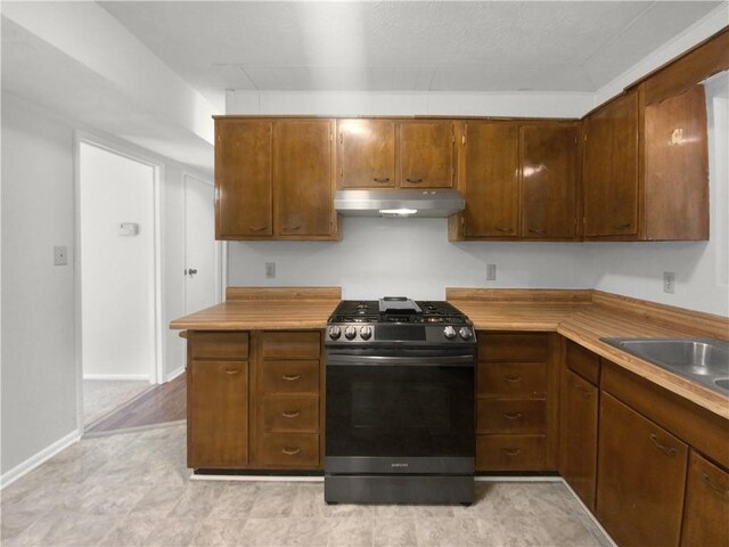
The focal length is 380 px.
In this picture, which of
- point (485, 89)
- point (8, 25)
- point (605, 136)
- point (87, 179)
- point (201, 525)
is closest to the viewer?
point (8, 25)

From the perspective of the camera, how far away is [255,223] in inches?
102

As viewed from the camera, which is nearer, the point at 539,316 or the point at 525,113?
the point at 539,316

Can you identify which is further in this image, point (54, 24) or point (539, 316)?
point (539, 316)

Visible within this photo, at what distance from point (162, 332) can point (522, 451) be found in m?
3.30

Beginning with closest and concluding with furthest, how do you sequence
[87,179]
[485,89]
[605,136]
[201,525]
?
[201,525], [605,136], [485,89], [87,179]

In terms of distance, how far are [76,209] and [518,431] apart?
329 cm

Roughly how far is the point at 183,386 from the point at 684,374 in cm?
384

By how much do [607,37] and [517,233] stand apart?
1.20 meters

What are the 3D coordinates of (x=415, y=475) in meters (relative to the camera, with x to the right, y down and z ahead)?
(0.28, 1.10, 2.07)

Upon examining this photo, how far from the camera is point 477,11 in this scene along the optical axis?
77.0 inches

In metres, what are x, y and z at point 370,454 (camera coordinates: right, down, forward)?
(0.03, 0.99, 2.07)

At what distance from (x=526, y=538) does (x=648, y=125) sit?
214 centimetres

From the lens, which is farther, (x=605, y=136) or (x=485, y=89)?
(x=485, y=89)

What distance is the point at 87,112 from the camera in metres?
2.54

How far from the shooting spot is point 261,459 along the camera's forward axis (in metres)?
2.22

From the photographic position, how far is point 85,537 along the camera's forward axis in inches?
71.5

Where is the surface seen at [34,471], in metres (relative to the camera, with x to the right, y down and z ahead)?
(-2.01, 1.20, 2.31)

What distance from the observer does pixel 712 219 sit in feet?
6.25

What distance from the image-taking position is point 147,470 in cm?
236

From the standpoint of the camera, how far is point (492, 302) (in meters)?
2.87

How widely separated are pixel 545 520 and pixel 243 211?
2511 mm

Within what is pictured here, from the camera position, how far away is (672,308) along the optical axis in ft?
7.01
